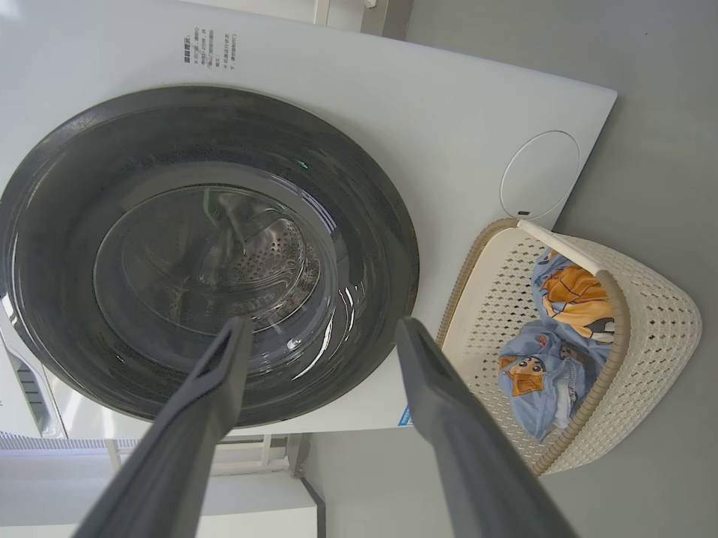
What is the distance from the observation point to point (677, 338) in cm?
34.2

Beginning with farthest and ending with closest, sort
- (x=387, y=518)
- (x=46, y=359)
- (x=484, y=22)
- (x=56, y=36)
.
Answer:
(x=387, y=518) > (x=484, y=22) > (x=46, y=359) > (x=56, y=36)

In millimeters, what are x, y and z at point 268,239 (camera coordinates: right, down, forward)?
(-111, -37, 455)

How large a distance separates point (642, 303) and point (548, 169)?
0.196m

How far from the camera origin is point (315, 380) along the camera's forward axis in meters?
0.512

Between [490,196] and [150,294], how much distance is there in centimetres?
43.4

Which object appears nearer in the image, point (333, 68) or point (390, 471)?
point (333, 68)

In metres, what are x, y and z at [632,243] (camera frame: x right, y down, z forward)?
(0.300, -0.029, 0.441)

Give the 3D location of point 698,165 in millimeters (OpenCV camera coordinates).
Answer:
(323, -99, 381)

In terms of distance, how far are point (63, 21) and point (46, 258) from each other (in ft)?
0.736

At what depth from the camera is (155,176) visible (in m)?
0.345

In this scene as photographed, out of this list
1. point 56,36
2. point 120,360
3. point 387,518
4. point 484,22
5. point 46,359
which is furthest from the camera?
point 387,518

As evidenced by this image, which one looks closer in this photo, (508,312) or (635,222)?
(635,222)

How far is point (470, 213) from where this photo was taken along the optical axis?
1.521 feet

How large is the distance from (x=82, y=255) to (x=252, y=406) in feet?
0.969

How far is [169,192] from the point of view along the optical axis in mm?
368

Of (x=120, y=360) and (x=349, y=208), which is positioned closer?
(x=349, y=208)

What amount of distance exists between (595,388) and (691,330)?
0.105 m

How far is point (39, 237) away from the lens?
330 mm

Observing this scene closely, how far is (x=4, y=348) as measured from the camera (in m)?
0.411

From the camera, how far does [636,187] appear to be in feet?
1.447

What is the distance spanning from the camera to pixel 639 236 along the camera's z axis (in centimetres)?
43.2

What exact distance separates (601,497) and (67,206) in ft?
2.150
